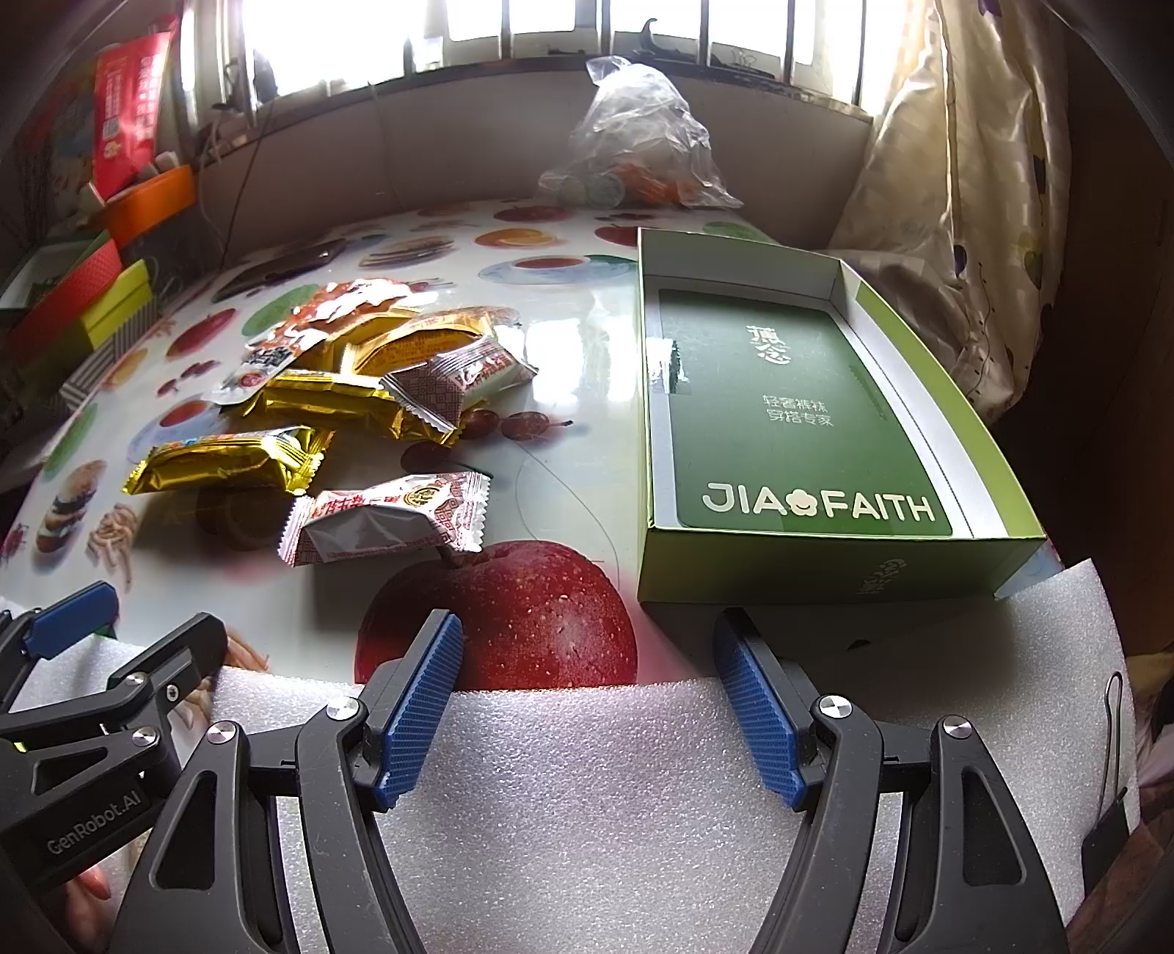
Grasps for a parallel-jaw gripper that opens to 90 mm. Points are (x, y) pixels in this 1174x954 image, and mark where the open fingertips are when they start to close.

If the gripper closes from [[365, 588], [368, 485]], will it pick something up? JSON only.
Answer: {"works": true}

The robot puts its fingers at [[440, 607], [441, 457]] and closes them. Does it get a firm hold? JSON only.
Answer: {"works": false, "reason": "blocked"}

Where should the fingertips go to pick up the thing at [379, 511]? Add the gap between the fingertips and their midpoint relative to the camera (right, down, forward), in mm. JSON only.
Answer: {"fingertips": [[378, 588], [395, 477]], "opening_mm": 46, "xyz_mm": [-66, 10, 141]}

